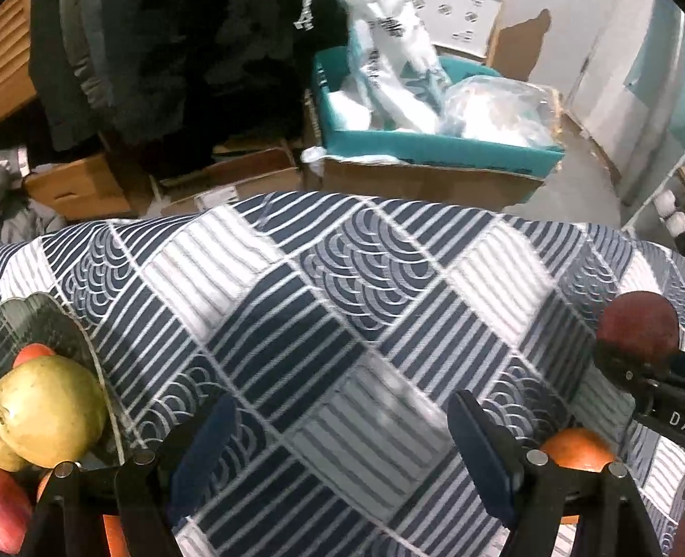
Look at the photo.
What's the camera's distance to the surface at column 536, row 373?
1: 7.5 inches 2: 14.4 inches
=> 1: 7.5 inches
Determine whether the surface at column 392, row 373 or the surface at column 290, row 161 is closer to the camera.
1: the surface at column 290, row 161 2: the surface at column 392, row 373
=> 2: the surface at column 392, row 373
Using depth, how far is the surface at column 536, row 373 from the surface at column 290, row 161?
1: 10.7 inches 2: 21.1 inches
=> 2: 21.1 inches
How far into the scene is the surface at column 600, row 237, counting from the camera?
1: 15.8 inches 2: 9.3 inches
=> 2: 9.3 inches
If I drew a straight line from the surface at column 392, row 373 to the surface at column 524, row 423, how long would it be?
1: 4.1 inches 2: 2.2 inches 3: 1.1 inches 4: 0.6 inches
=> 1: 4.1 inches
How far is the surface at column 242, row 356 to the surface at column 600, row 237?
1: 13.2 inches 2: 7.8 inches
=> 1: 13.2 inches
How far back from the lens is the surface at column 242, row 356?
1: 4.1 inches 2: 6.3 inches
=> 2: 6.3 inches
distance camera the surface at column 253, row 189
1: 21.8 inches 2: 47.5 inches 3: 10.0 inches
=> 1: 21.8 inches
